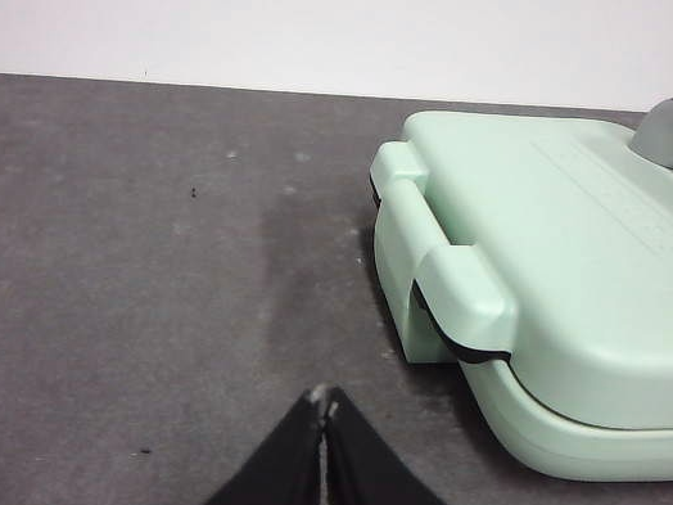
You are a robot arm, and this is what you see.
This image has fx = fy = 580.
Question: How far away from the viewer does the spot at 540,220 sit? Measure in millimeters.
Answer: Roughly 271 mm

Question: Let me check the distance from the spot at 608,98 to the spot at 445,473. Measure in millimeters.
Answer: Roughly 659 mm

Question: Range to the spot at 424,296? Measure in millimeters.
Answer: Roughly 261 mm

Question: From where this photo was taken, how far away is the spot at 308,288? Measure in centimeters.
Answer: Roughly 35.6 cm

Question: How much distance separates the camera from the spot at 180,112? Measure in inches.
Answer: Roughly 23.3 in

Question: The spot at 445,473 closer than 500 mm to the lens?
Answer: Yes

